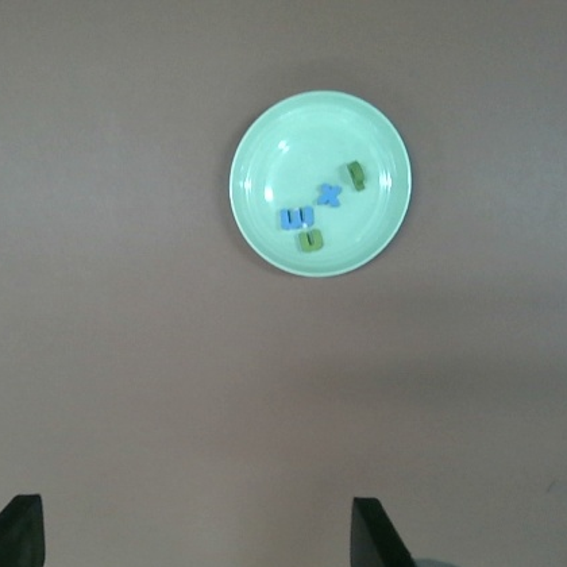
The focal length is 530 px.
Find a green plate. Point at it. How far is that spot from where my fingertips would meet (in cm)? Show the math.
Where the fingertips would meet: at (196, 527), depth ≈ 16.4 cm
Green plate: at (299, 147), depth ≈ 59.4 cm
Ahead = object depth - fingertip depth = 59.4 - 16.4 = 43.0 cm
Right of the fingertips ≈ 8.9 cm
Down from the fingertips ≈ -26.9 cm
Distance = sqrt(ahead^2 + right^2 + down^2) = sqrt(43.0^2 + 8.9^2 + (-26.9)^2) = 51.5 cm
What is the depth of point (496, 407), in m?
0.637
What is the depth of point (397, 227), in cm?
58.3
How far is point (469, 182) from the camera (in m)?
0.594
